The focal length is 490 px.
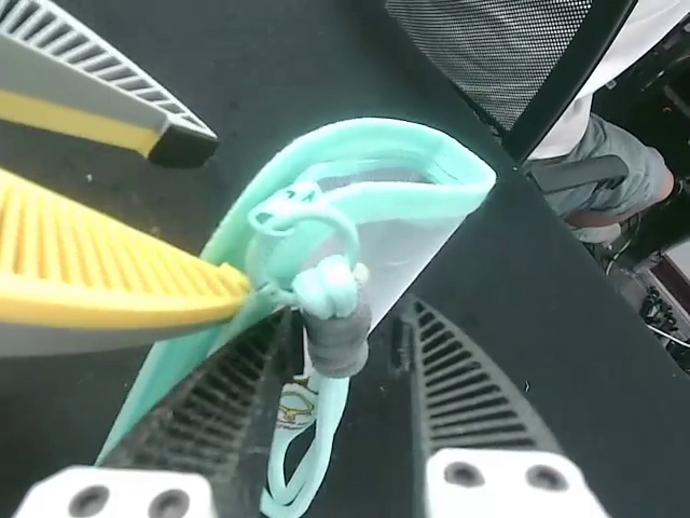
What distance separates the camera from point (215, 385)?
0.095 metres

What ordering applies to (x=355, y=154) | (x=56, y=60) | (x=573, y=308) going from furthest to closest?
1. (x=573, y=308)
2. (x=355, y=154)
3. (x=56, y=60)

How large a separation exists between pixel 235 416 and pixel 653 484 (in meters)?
0.421

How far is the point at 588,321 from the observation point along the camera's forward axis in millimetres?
436

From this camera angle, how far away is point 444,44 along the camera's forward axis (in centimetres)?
69.3

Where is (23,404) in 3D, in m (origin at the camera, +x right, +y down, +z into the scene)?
(-0.169, 0.081, 0.262)

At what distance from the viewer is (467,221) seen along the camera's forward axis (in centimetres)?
44.1

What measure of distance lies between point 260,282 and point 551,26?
559 millimetres

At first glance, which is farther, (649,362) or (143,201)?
(649,362)

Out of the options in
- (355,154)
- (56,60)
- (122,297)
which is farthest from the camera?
(355,154)

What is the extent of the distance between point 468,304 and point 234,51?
301 mm

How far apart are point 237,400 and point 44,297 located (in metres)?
0.038

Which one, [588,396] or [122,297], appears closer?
[122,297]

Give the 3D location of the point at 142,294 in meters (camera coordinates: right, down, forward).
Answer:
(-0.035, 0.007, 0.087)

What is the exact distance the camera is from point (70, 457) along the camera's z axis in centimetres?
25.9

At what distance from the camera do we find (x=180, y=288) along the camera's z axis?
0.096m

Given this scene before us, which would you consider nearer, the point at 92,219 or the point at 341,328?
the point at 92,219

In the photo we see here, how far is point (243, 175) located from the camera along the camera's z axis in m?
0.380

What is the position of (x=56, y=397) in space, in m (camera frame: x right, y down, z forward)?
(-0.155, 0.079, 0.269)

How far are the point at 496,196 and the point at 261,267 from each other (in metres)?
0.390

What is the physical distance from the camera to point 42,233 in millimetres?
81

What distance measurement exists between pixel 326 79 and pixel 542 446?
1.420ft

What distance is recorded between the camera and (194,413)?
0.288ft
